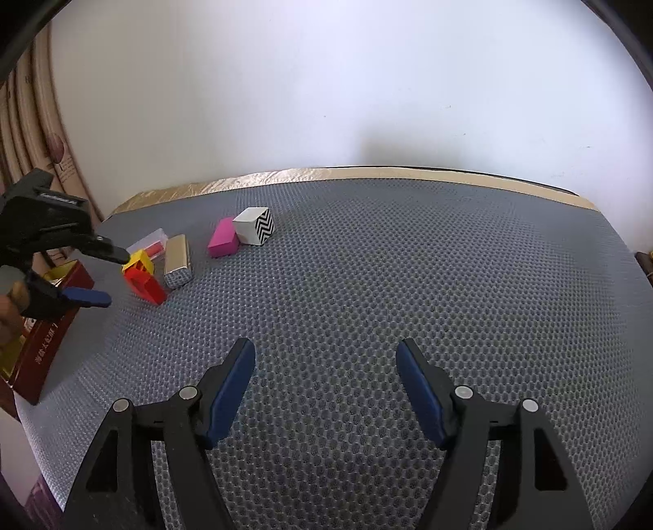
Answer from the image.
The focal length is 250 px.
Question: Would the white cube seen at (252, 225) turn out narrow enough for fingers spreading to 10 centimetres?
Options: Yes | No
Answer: Yes

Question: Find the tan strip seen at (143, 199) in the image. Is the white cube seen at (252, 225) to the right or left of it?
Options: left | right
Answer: right

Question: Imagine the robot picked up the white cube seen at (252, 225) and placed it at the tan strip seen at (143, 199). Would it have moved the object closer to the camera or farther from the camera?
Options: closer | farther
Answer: farther

